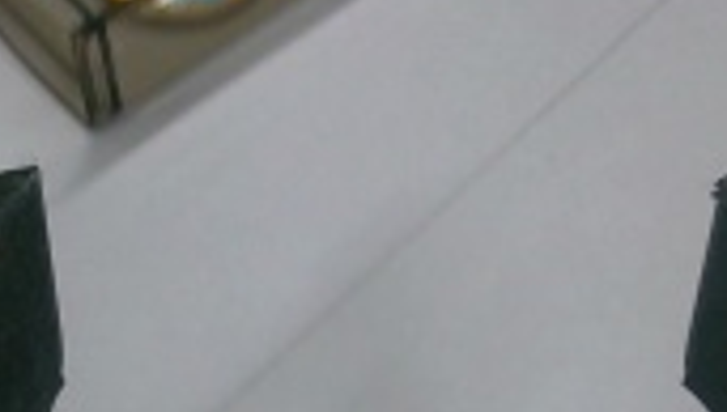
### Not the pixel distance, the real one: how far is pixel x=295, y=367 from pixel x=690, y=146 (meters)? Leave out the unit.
0.104

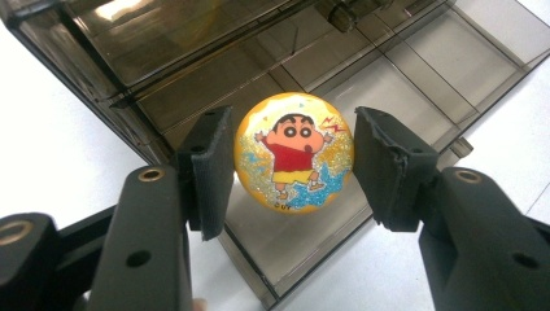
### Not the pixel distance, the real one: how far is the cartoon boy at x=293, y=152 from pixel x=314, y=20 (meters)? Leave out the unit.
0.064

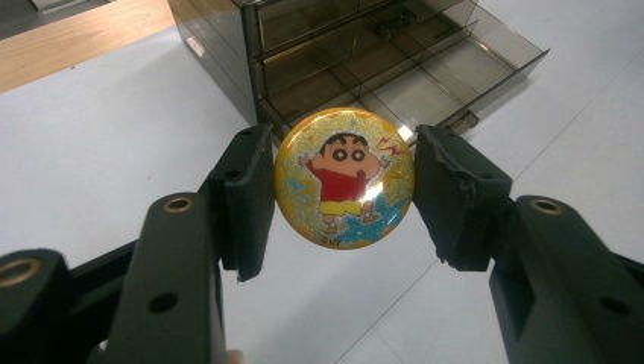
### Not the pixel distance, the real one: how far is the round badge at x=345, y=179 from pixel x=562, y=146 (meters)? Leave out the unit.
0.240

